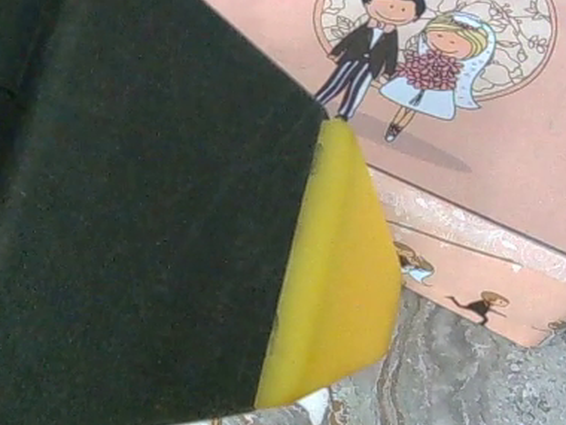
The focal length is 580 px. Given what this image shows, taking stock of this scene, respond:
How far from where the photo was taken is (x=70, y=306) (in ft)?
0.181

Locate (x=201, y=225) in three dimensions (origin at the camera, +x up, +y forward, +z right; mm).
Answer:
(-1, 63, -9)

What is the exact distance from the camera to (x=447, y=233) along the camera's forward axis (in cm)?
26.2

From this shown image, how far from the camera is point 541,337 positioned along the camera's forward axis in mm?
291

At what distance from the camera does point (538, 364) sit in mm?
302

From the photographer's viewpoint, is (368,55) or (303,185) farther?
(368,55)

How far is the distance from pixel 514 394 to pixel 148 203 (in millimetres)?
280

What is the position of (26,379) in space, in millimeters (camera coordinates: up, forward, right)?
(-16, 52, -25)

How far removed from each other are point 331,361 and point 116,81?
0.138 feet

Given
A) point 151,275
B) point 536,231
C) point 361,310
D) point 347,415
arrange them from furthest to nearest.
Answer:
1. point 347,415
2. point 536,231
3. point 361,310
4. point 151,275

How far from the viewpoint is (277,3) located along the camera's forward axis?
31.3 centimetres

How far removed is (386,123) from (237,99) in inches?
8.38

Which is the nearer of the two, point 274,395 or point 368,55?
point 274,395

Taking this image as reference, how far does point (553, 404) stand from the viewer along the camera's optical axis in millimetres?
291

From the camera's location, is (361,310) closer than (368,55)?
Yes

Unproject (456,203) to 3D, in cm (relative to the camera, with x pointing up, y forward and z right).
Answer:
(0.3, 24.9, 7.0)

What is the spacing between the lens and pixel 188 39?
2.53 inches

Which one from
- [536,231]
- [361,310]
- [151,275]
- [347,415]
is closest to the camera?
[151,275]

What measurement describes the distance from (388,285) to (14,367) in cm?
5.5

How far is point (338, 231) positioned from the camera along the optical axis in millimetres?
70

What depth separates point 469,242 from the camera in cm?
25.9

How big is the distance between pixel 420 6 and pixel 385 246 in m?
0.258

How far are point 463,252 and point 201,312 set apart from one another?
0.224m
